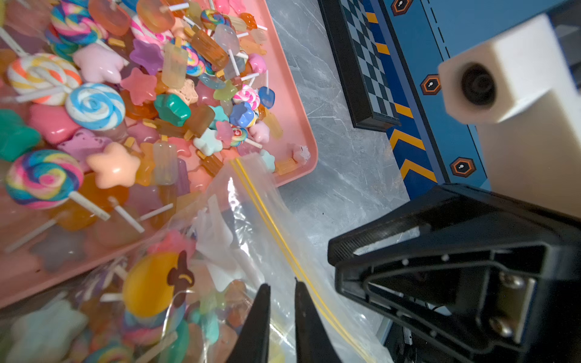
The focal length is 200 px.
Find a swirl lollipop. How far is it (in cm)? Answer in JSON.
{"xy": [95, 106], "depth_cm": 11.8}
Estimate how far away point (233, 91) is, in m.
0.178
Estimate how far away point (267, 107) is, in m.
0.232
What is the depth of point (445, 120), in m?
0.476
